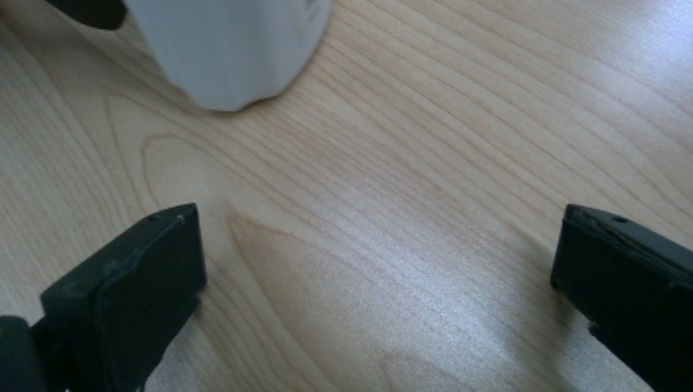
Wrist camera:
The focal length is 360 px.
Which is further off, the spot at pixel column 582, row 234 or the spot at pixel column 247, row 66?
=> the spot at pixel column 247, row 66
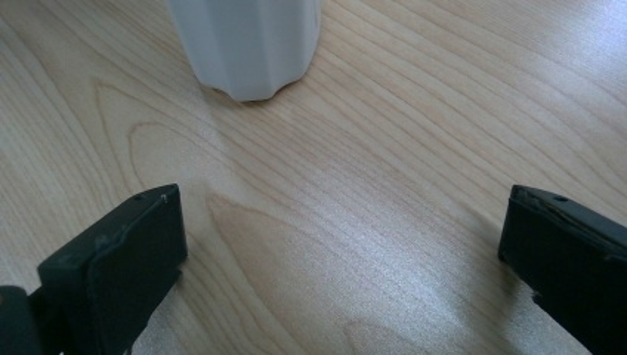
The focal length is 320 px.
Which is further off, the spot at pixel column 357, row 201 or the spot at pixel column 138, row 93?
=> the spot at pixel column 138, row 93
